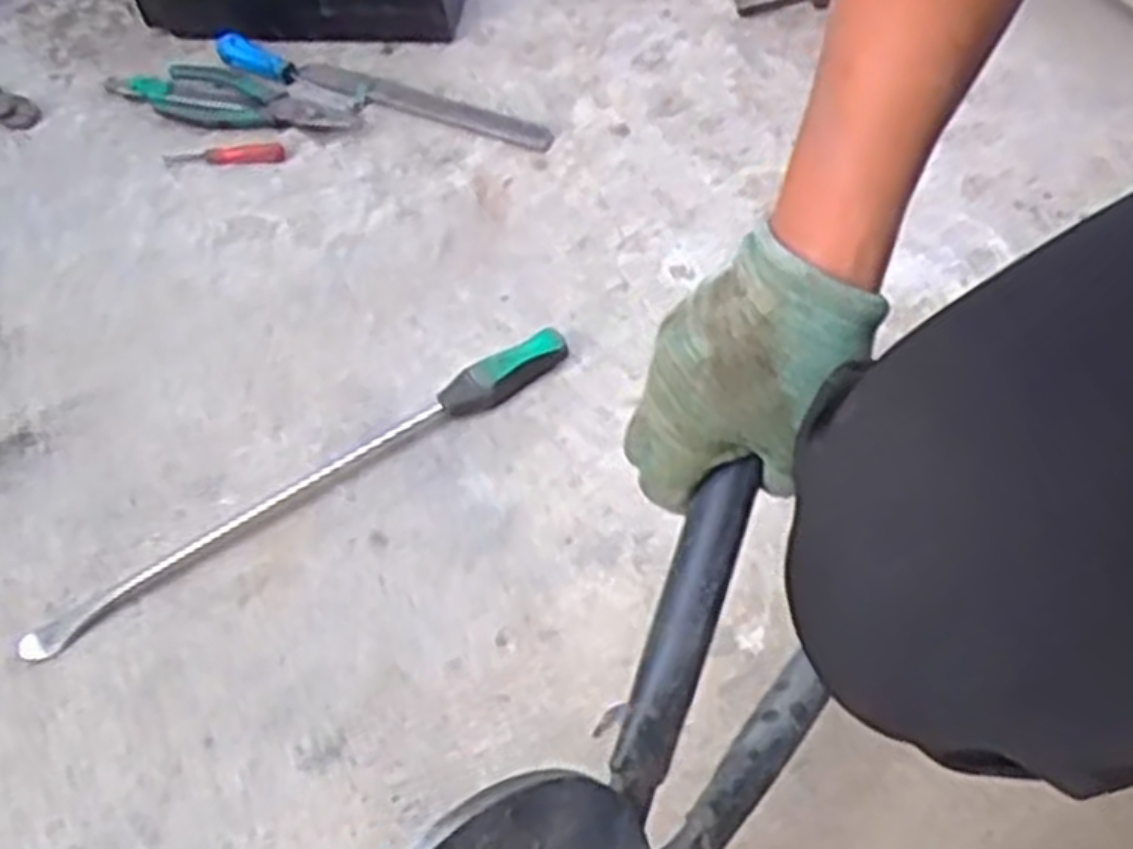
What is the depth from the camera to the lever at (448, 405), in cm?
73.6
